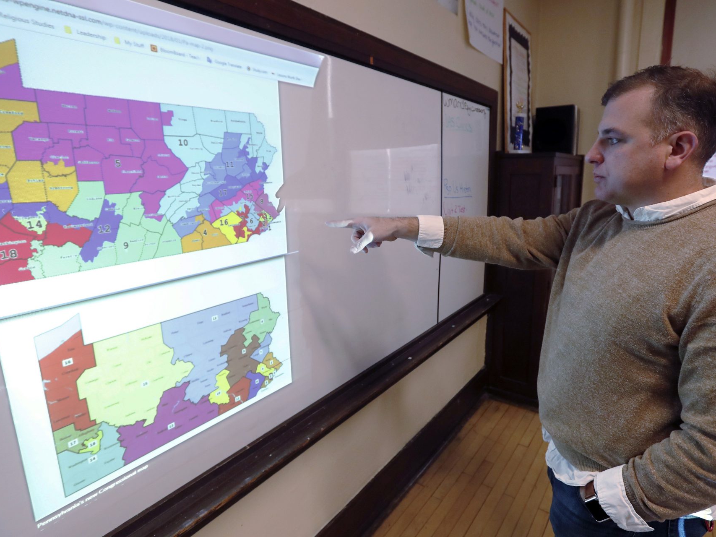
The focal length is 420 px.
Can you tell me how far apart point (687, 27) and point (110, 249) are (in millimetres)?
3140

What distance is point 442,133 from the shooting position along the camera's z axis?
5.93 ft

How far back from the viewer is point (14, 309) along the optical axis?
0.66 m

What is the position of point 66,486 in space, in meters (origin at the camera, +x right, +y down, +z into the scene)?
(-0.53, 0.40, 0.75)

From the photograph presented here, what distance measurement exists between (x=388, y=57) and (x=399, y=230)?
0.67 m

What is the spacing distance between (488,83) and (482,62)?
126mm

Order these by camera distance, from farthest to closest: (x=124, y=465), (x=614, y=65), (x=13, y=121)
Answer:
(x=614, y=65) → (x=124, y=465) → (x=13, y=121)

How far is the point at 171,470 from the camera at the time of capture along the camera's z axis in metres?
0.93

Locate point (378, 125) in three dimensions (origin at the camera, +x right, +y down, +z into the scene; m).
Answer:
(0.07, -0.48, 1.41)

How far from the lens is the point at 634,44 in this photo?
2.50 meters

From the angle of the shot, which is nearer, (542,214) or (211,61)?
(211,61)

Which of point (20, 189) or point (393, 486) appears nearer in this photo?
point (20, 189)

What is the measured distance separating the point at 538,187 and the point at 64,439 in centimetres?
229

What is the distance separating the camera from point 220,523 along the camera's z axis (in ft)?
3.41

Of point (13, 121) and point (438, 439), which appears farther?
point (438, 439)

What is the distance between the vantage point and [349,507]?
60.5 inches

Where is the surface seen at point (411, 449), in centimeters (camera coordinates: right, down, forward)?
(24, 82, 190)

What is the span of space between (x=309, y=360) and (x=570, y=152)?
2215mm

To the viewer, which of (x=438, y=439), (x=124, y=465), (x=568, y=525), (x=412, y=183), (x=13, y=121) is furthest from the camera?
(x=438, y=439)

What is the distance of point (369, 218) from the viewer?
1068mm

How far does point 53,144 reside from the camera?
2.21 ft

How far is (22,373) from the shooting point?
2.22 feet

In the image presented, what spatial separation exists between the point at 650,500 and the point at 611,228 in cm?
55
